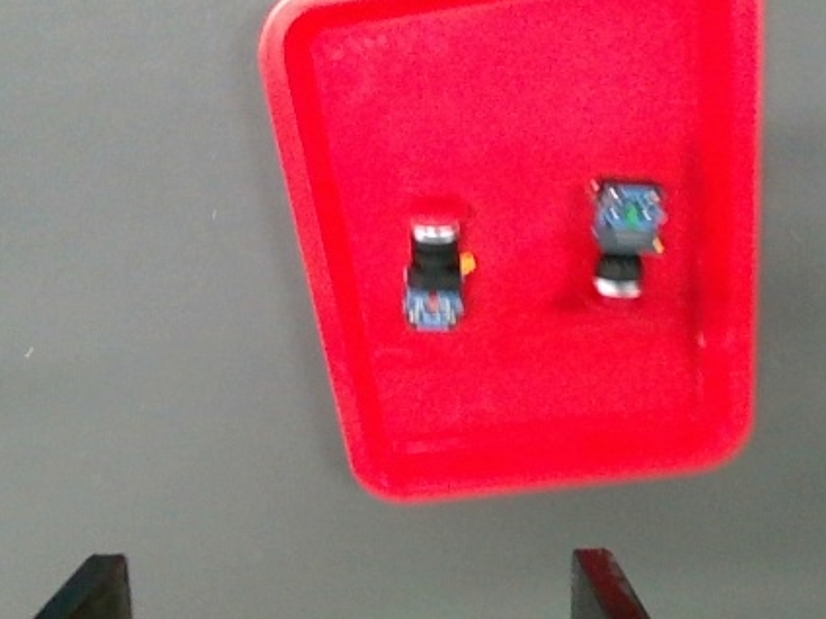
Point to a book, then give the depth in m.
I don't see the book anywhere in the frame.
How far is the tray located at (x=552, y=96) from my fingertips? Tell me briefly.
0.347 meters.
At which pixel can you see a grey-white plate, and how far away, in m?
I can't spot any grey-white plate.
